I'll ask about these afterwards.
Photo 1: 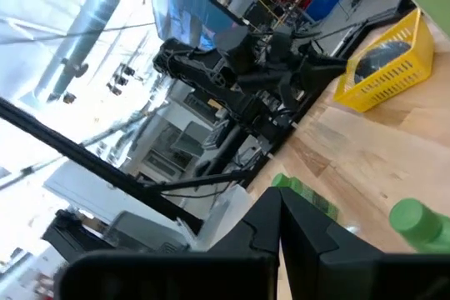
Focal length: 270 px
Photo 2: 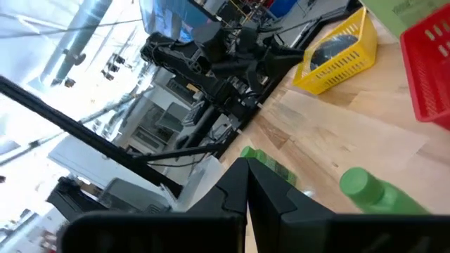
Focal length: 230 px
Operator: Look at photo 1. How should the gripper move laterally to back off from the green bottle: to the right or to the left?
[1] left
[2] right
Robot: 1
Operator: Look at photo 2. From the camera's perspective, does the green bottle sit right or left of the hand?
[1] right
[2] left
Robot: 1
